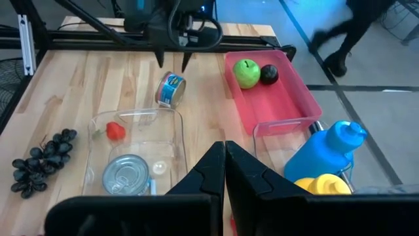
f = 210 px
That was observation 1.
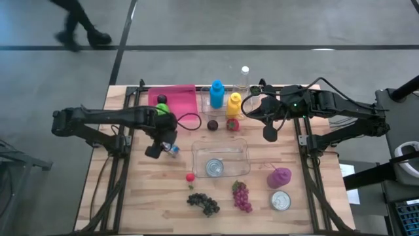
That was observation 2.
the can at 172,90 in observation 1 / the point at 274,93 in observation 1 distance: 12 in.
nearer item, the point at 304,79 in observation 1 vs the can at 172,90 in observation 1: The can at 172,90 in observation 1.
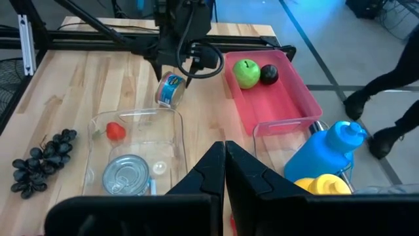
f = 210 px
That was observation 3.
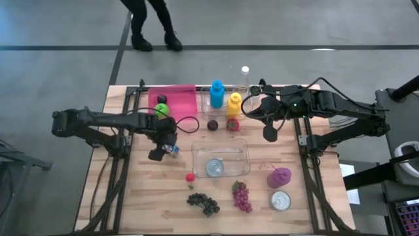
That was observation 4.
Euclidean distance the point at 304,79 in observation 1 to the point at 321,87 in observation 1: 7 in.
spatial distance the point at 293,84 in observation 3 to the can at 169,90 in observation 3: 14 in.
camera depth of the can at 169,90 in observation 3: 19 in.
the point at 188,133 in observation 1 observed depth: 20 in.
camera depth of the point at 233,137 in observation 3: 21 in.
